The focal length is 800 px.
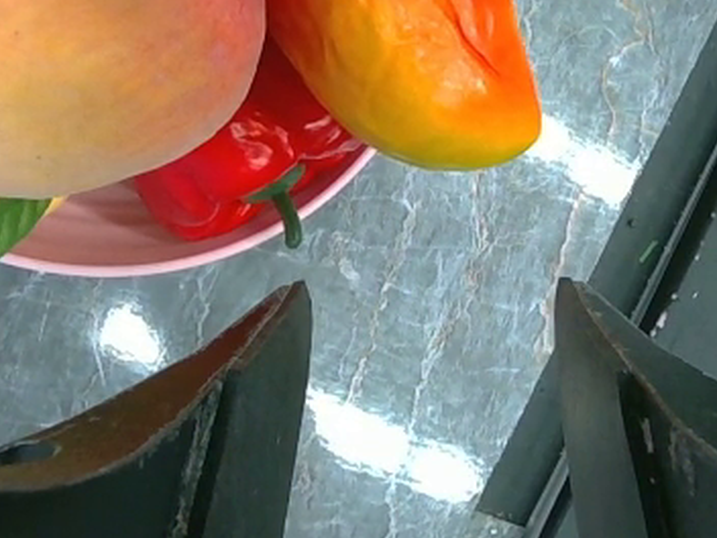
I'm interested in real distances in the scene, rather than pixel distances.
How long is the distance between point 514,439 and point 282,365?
21.9 cm

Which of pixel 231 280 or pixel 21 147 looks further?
pixel 231 280

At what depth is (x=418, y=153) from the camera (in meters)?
0.184

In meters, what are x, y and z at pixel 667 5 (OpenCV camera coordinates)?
(0.121, -0.103, 0.296)

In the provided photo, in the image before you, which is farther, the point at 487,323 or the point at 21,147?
the point at 487,323

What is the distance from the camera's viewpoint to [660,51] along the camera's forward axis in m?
0.297

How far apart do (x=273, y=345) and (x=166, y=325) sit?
168mm

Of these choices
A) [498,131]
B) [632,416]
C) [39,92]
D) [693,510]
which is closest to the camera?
[693,510]

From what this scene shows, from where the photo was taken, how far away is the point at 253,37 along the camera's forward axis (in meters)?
0.155

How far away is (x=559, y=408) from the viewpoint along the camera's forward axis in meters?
0.328

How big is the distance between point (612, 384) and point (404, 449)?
0.207 m

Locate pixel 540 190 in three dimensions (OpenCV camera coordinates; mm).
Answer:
(69, -30, 295)

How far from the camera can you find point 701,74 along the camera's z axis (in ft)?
1.048

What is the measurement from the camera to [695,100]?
0.322 meters

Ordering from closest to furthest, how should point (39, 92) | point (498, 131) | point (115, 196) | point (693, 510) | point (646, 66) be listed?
point (693, 510), point (39, 92), point (498, 131), point (115, 196), point (646, 66)

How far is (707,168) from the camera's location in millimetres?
325

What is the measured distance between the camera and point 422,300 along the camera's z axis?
0.959 feet

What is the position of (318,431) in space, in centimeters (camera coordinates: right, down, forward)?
(-1.3, 5.7, 29.1)

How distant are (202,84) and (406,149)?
55 mm

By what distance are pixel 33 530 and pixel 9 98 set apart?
99 millimetres

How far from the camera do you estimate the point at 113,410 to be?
9.3 centimetres

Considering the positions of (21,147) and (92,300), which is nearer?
(21,147)

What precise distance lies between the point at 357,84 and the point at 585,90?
0.152m
